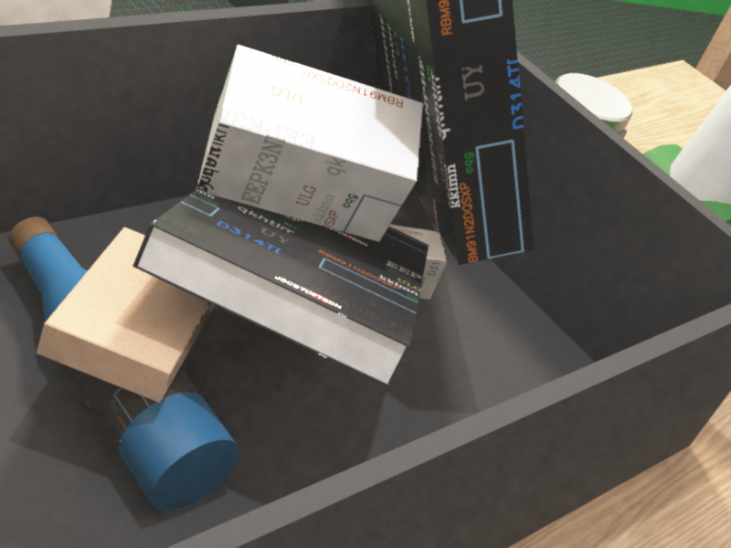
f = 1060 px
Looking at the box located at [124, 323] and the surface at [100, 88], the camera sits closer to the box located at [124, 323].
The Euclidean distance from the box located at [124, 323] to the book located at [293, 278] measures 10 cm.
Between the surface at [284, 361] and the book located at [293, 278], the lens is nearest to the book located at [293, 278].
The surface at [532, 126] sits 87 cm from the camera.
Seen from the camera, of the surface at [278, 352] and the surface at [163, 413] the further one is the surface at [278, 352].
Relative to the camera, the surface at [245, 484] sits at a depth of 67 cm.
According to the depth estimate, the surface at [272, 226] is 68 cm from the camera.
